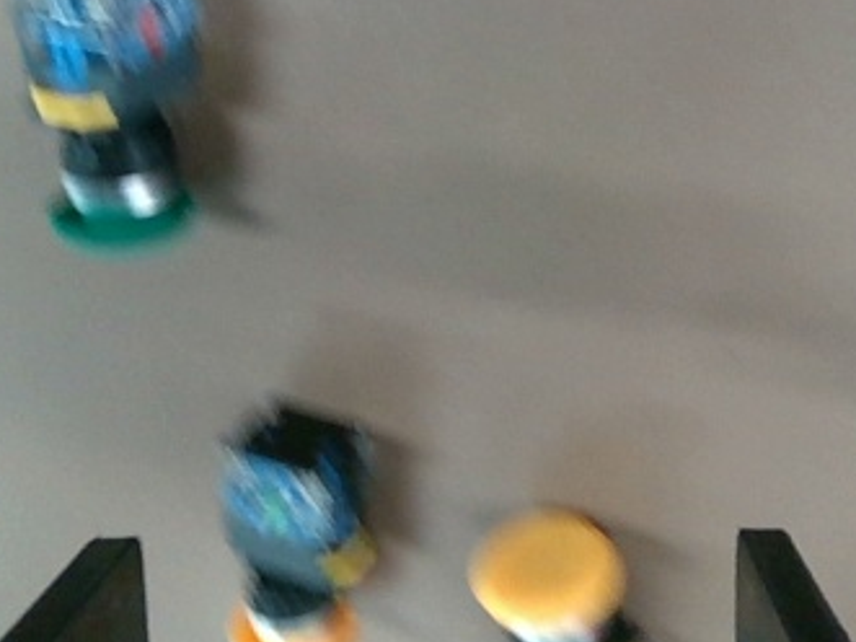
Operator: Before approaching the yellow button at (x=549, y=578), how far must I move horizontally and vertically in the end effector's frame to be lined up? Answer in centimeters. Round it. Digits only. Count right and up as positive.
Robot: +2, -5
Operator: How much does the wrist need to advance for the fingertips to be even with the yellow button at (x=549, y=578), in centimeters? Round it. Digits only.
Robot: 10
